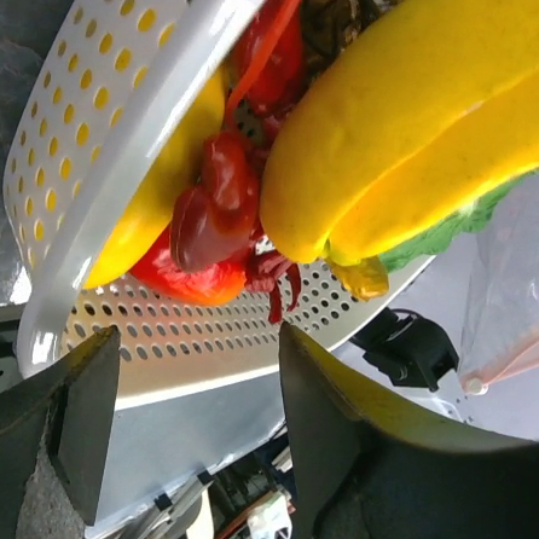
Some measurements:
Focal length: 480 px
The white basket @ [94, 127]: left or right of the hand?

left

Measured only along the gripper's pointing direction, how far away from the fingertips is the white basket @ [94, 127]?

approx. 32 millimetres

